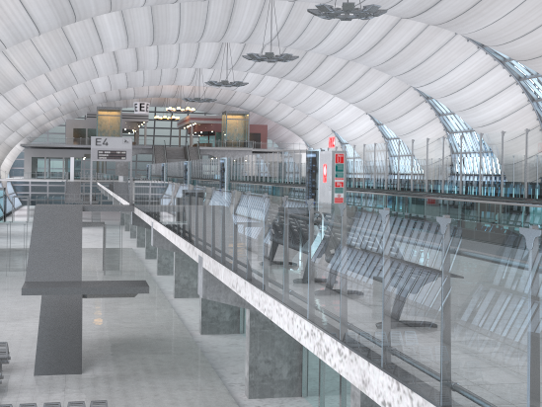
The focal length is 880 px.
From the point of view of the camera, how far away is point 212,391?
2534 centimetres

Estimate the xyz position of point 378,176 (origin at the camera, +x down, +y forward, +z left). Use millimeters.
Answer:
(-770, 24646, -3038)

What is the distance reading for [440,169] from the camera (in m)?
20.4

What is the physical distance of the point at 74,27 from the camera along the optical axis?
61.7m

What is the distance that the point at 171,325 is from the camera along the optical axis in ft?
118

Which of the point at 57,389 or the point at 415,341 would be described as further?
the point at 57,389

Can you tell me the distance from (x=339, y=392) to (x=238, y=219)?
1176 centimetres

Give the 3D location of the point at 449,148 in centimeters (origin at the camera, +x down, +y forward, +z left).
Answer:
(-125, 1988, -408)

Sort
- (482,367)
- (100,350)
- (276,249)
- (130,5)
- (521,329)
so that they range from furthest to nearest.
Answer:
1. (130,5)
2. (100,350)
3. (276,249)
4. (482,367)
5. (521,329)

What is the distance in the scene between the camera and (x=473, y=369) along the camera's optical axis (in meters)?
4.49

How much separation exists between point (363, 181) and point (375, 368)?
20.1 metres

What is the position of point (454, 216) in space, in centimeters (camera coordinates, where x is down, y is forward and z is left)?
(24, 1598, -336)

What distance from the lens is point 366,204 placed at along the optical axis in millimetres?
20906

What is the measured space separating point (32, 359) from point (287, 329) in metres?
22.7

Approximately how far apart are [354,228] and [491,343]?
2.24 m

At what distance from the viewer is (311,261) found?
25.0ft

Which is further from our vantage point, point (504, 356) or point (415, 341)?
point (415, 341)

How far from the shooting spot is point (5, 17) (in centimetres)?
4488

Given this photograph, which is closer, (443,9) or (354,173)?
(354,173)

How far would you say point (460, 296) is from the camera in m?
4.64

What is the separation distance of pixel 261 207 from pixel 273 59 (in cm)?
5256

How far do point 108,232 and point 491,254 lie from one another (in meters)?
49.9

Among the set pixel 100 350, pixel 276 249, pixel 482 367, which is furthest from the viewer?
pixel 100 350
